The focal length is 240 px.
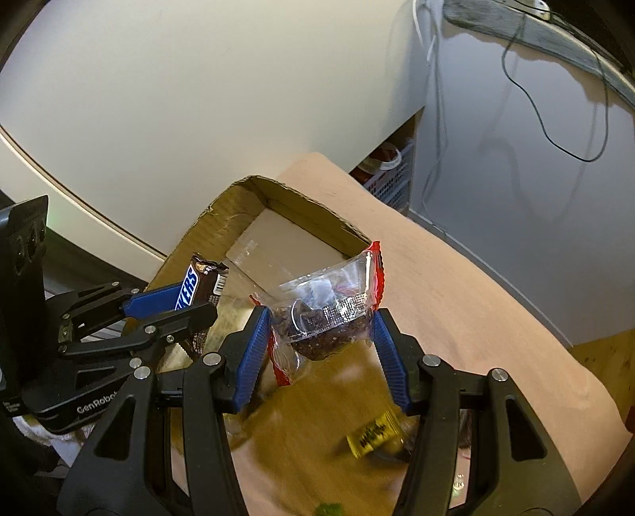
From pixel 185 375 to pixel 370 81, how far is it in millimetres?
434

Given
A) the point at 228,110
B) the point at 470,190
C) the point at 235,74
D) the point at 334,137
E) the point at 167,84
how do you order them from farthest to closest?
1. the point at 470,190
2. the point at 334,137
3. the point at 228,110
4. the point at 235,74
5. the point at 167,84

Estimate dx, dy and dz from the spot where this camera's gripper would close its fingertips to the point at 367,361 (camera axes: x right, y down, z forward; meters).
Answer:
(0.040, 0.059, 0.067)

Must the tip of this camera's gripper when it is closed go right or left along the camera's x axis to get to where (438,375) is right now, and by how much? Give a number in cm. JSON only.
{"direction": "right", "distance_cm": 3.6}

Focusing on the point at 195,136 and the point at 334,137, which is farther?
the point at 334,137

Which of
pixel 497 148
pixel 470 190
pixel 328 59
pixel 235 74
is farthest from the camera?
pixel 470 190

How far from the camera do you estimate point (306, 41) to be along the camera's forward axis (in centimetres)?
21.3

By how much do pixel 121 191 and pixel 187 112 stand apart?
0.335ft

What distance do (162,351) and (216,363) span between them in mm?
67

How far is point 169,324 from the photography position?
11.9 centimetres

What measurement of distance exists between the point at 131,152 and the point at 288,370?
0.23 meters

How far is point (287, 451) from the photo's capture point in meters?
0.17

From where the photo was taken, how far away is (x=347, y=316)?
0.10m

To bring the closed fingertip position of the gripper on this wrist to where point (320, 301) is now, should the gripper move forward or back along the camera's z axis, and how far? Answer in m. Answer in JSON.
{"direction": "back", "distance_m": 0.029}

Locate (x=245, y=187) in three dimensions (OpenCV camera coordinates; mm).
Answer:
(-80, -69, 249)

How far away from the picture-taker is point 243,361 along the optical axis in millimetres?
73

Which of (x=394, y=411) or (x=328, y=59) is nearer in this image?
(x=394, y=411)

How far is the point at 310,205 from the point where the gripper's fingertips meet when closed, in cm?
10.9

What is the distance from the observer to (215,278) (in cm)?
14.9

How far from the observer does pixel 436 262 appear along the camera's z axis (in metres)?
0.21

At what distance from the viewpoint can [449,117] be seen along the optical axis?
0.46m

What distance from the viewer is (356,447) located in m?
0.15

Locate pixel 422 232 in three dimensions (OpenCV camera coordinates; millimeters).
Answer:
(103, -19, 230)

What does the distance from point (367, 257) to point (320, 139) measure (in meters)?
0.29

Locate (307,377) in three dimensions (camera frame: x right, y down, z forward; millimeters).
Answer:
(-11, 114, 202)

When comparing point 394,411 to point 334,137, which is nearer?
point 394,411
